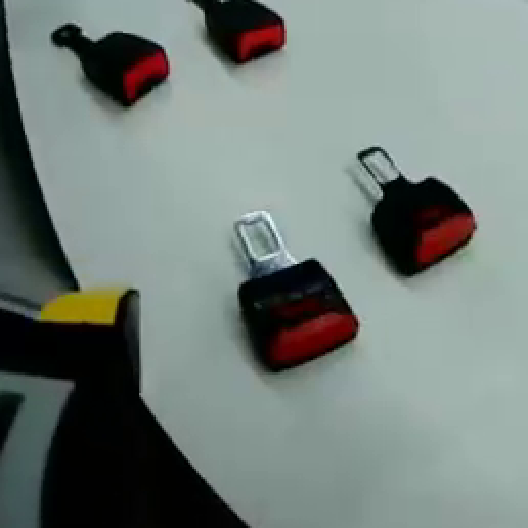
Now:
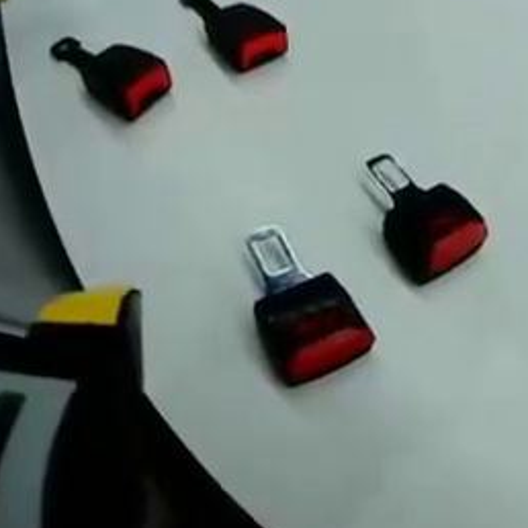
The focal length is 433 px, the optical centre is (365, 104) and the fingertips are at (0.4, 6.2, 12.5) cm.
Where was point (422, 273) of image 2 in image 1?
[410, 264]
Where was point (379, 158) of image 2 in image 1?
[371, 151]
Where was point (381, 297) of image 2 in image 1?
[367, 286]
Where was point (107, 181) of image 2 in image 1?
[101, 164]
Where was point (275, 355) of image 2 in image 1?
[258, 339]
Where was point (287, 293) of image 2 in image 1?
[272, 277]
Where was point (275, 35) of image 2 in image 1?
[273, 29]
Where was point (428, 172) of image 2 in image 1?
[419, 167]
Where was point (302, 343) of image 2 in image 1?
[285, 327]
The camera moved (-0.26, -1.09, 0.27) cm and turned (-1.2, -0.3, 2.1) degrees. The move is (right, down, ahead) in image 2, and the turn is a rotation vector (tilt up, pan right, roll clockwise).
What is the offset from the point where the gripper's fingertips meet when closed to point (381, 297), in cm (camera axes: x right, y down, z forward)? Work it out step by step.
In image 1: (367, 286)
Lens distortion: too large to triangulate
Estimated depth: about 22.8 cm
Right of the camera: about 0.9 cm
Down from the camera: about 10.9 cm
Offset = (right, down, depth) - fingertips = (0.9, 10.9, 22.8) - (0.4, 6.2, 12.5) = (0.5, 4.7, 10.3) cm
Would closing now pinch that exact spot? no
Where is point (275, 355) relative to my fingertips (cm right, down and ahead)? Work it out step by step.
In image 1: (258, 339)
Lens distortion: too large to triangulate
Estimated depth: about 18.2 cm
Right of the camera: about -4.4 cm
Down from the camera: about 12.2 cm
Offset = (right, down, depth) - fingertips = (-4.4, 12.2, 18.2) - (0.4, 6.2, 12.5) = (-4.8, 6.0, 5.7) cm
Would closing now pinch that exact spot? no
